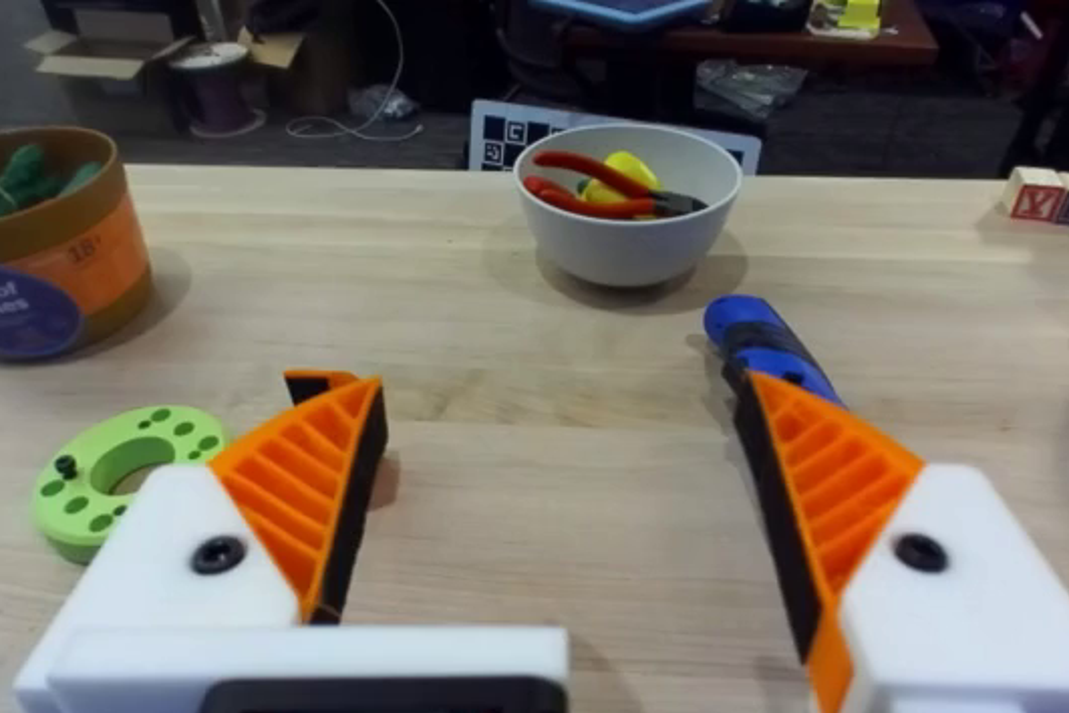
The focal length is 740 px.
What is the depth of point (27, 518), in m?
0.359
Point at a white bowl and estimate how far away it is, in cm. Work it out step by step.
Position in the image: (617, 252)
Endpoints: (522, 204), (731, 204)
Size in pixels = 731 - 522 = 209 px
Physical size ≈ 12.9 cm
Depth = focal length · physical size / size in pixels = 740 · 12.9 / 209 = 45.7 cm
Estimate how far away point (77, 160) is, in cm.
48.6
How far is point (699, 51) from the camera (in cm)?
135.4
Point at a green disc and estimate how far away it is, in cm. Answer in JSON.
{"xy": [162, 434], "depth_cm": 37.4}
